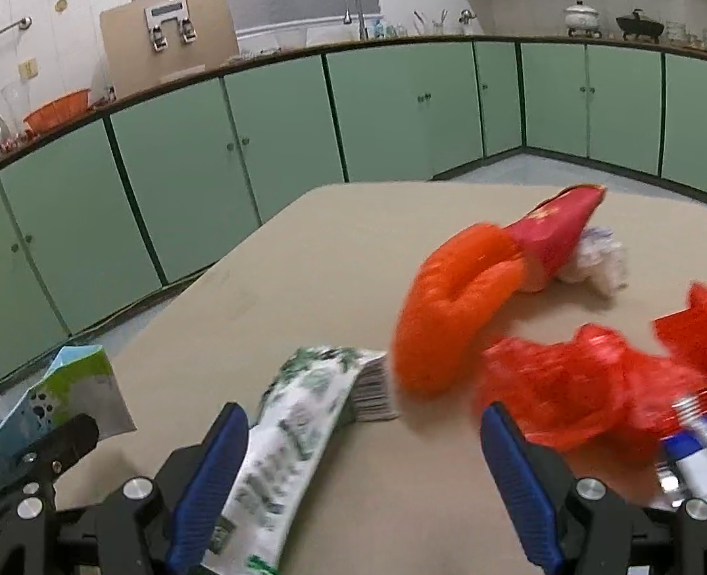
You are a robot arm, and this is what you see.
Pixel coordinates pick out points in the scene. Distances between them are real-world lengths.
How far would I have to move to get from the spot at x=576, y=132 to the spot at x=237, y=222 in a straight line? 189.7 centimeters.
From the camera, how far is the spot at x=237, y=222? 151.2 centimeters.
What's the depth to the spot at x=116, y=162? 117.0 centimeters.
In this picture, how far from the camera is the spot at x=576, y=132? 195.4 centimeters.
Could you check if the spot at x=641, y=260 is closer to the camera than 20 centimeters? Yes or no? No.
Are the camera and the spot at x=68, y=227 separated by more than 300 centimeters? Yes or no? No.
